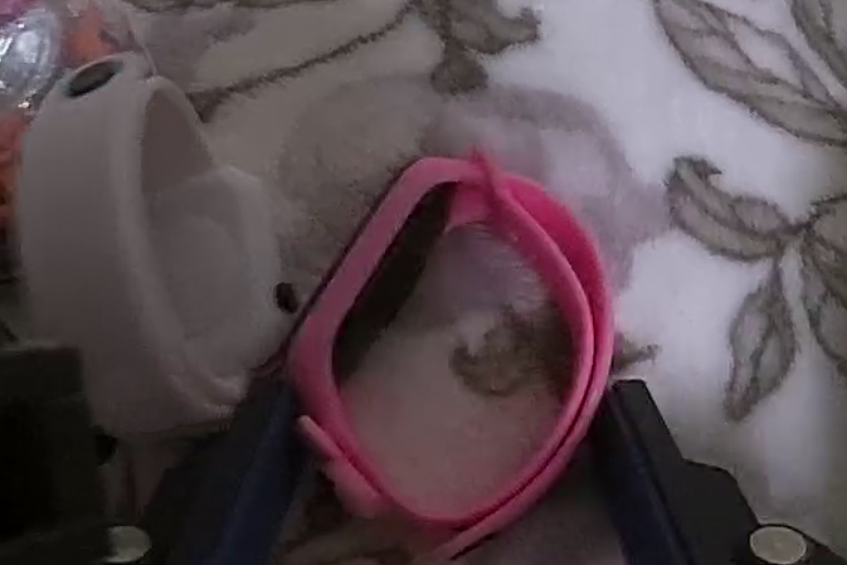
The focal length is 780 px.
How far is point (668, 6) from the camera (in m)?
0.17
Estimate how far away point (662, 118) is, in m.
0.15
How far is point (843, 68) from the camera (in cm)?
15.7
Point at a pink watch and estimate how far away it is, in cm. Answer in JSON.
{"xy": [436, 196], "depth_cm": 13.2}
